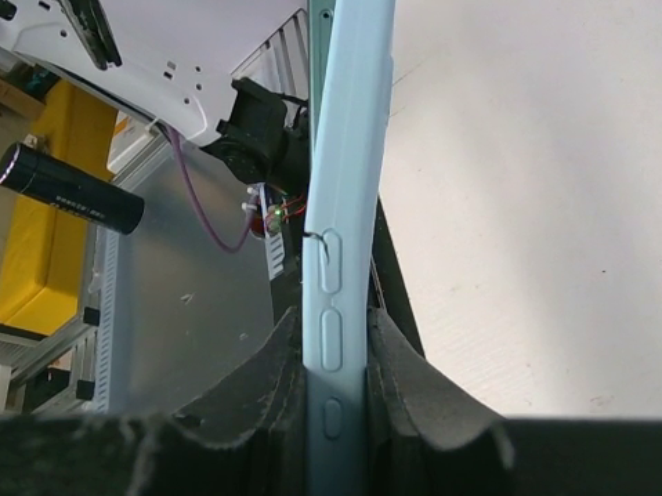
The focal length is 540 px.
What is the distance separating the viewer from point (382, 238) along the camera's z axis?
1.740 ft

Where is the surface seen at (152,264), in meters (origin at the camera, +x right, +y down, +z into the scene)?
(-0.268, 0.025, 0.814)

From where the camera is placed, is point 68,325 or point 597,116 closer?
point 597,116

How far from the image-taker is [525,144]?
0.46 metres

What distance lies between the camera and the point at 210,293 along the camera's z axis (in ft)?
2.25

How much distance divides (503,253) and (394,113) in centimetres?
22.2

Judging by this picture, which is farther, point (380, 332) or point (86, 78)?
point (86, 78)

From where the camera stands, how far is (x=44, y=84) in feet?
10.54

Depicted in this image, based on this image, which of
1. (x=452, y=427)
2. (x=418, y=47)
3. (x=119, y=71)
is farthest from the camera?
(x=418, y=47)

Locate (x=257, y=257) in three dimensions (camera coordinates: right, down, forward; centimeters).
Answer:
(-8.8, 1.2, 64.9)

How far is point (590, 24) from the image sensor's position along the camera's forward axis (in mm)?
458

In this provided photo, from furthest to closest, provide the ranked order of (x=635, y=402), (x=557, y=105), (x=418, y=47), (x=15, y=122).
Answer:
(x=15, y=122)
(x=418, y=47)
(x=557, y=105)
(x=635, y=402)

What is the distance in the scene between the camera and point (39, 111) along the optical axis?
311.5 centimetres

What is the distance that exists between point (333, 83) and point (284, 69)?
704 millimetres

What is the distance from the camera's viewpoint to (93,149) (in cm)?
286.0

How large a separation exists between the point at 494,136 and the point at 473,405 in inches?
17.32

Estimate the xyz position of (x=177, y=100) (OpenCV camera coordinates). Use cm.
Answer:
(-14.3, -13.8, 50.6)

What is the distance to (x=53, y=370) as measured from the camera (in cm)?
91.1

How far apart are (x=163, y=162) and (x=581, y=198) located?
0.70 metres

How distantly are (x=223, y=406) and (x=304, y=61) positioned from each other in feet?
2.35

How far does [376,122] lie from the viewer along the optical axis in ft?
0.34

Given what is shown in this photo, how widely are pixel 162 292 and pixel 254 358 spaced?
2.299ft
